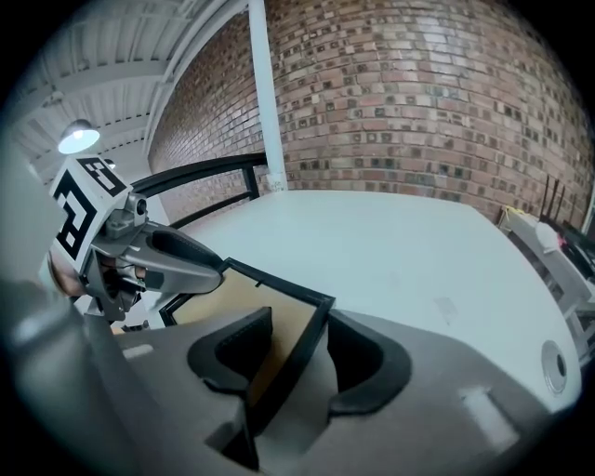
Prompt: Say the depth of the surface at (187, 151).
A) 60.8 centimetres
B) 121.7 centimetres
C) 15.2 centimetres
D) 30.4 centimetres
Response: B

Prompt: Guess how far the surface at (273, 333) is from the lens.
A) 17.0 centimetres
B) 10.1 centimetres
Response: B

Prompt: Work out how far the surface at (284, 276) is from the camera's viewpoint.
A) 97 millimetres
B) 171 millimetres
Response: B

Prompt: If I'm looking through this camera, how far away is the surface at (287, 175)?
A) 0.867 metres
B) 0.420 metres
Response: A

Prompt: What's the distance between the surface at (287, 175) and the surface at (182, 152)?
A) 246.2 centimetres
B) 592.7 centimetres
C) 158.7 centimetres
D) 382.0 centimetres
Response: C

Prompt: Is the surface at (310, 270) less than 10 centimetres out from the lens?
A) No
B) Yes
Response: A

